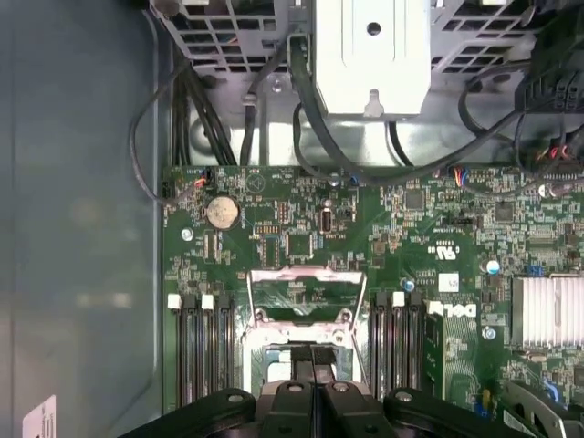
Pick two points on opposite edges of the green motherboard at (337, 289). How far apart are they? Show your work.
True size ~ 23.4 cm
Edge pixels: (163, 289), (528, 289)
Apparent size = 528 - 163 = 365 px
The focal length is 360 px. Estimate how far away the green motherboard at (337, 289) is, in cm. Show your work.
Depth = focal length * true size / apparent size = 360 * 23.4 / 365 = 23.1 cm
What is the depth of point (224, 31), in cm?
18.9
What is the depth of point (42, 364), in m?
0.129
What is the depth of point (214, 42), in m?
0.201
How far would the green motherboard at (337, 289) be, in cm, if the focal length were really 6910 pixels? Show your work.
Depth = focal length * true size / apparent size = 6910 * 23.4 / 365 = 443.0 cm
